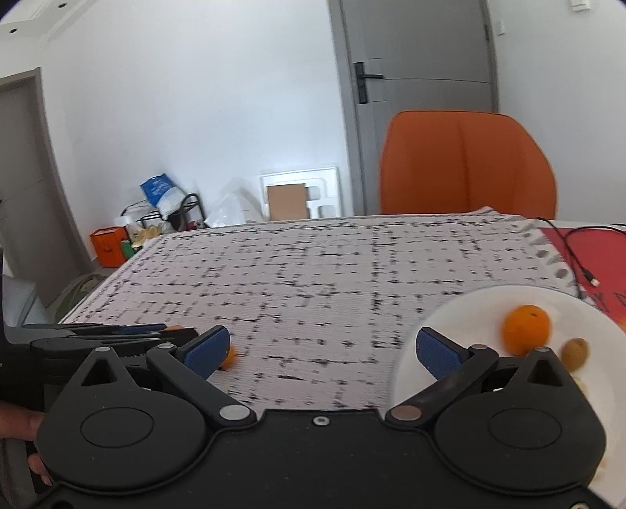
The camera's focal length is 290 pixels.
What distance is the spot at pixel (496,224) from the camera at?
About 37.8 centimeters from the camera.
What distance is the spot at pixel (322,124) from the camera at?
About 149.1 centimeters from the camera.
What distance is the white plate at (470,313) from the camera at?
About 20.3 centimeters from the camera.
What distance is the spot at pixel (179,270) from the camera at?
About 38.7 centimeters from the camera.
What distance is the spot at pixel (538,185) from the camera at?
About 55.1 centimeters from the camera.
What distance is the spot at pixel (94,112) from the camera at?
About 156.0 centimeters from the camera.
